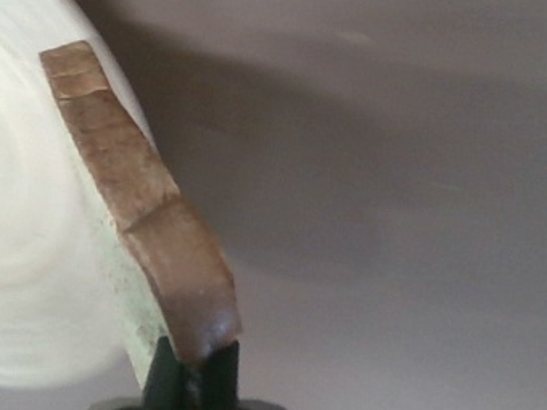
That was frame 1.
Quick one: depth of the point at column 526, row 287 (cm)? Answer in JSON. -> {"value_cm": 30.6}
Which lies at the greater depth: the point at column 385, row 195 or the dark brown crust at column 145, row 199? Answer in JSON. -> {"value": "point at column 385, row 195"}
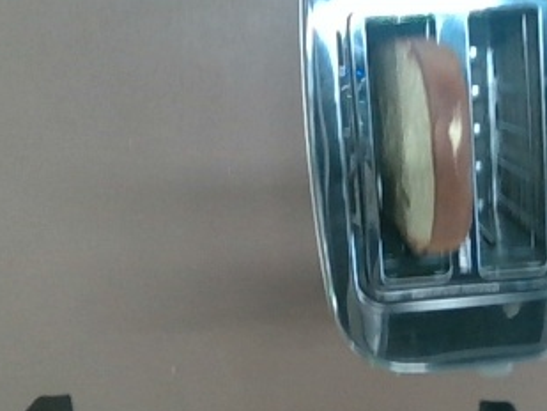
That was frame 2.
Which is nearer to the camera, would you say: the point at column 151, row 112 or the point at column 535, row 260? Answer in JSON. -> {"value": "point at column 535, row 260"}
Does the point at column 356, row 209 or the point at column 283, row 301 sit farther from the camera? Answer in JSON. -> {"value": "point at column 283, row 301"}
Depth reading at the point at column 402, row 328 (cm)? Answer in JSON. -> {"value_cm": 37.0}
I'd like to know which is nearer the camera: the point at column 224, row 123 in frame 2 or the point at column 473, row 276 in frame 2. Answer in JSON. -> {"value": "point at column 473, row 276 in frame 2"}
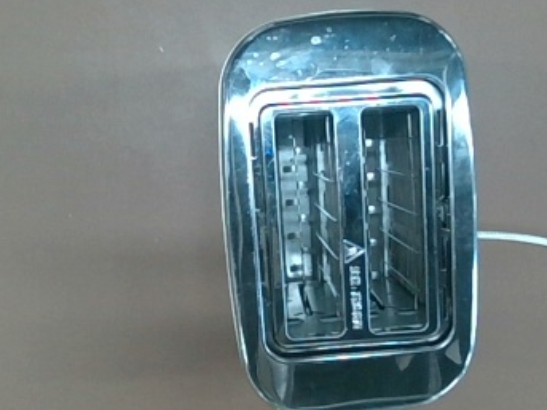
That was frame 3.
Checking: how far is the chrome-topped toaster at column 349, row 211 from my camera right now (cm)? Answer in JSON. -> {"value_cm": 37.7}
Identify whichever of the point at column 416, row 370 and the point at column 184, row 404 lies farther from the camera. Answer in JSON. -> {"value": "point at column 184, row 404"}
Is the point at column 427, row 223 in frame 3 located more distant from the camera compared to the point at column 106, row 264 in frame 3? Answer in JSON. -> {"value": false}
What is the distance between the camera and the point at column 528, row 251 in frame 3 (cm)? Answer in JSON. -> {"value_cm": 57.2}
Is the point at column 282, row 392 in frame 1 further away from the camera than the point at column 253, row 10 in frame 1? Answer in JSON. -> {"value": true}
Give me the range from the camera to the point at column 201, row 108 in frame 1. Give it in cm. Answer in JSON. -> {"value_cm": 29.7}
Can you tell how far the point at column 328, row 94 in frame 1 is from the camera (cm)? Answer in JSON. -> {"value_cm": 27.9}
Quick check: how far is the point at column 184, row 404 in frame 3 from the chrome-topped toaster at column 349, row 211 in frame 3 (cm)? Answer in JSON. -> {"value_cm": 29.8}
